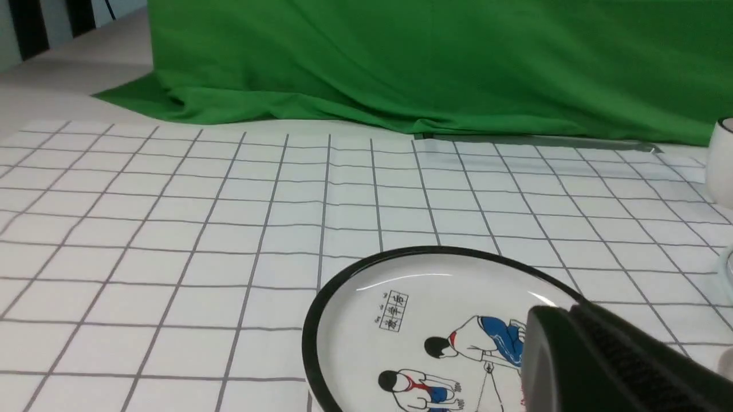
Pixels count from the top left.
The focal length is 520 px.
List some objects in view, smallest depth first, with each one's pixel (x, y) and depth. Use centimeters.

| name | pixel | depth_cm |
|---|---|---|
| white plate | [426, 328] | 32.3 |
| green cloth | [649, 70] | 61.1 |

